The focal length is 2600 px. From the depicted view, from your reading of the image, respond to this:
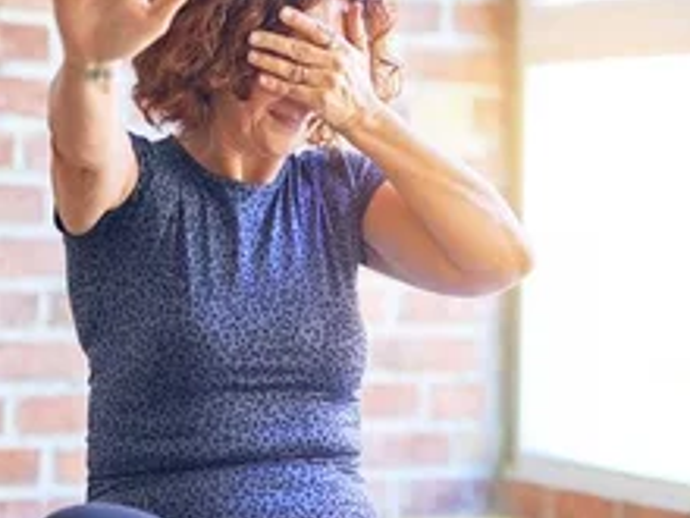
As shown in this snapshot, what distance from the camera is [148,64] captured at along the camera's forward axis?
9.30ft

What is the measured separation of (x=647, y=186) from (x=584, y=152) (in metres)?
0.21

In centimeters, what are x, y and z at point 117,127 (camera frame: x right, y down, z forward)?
(-23, -13, 267)

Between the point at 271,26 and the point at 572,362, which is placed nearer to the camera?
the point at 271,26

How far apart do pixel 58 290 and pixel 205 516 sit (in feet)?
7.00

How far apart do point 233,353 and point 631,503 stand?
7.31ft

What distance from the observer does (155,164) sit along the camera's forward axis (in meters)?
2.82

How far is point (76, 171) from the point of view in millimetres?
2710

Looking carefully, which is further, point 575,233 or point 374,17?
point 575,233

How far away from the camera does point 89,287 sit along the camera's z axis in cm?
281

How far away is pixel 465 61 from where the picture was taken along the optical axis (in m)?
5.26

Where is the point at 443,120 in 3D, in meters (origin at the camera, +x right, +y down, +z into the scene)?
(0.20, -0.28, 5.23)

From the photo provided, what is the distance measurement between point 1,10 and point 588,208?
1209 mm

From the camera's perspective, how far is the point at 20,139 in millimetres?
4837

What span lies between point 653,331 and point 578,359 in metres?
0.25

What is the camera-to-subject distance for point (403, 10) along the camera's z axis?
5183 millimetres

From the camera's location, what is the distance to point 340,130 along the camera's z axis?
2.72m

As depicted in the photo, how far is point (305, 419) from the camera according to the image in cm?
285

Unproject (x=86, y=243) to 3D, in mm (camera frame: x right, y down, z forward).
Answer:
(-275, -16, 2800)

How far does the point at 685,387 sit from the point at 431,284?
2016mm

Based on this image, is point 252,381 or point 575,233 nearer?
point 252,381
